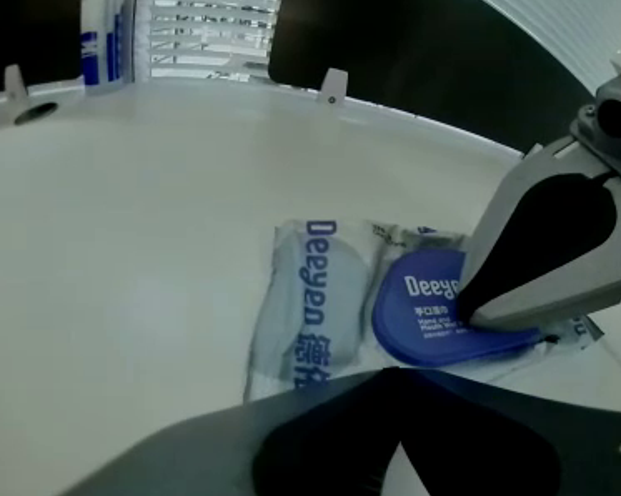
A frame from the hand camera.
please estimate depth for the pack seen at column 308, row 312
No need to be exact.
13 cm

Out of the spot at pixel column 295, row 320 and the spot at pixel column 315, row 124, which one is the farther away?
The spot at pixel column 315, row 124

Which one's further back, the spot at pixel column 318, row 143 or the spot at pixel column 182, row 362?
The spot at pixel column 318, row 143

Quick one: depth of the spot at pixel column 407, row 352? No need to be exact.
11 cm

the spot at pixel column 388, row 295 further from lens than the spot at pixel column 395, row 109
Nope

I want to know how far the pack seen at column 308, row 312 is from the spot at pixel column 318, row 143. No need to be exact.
20 cm

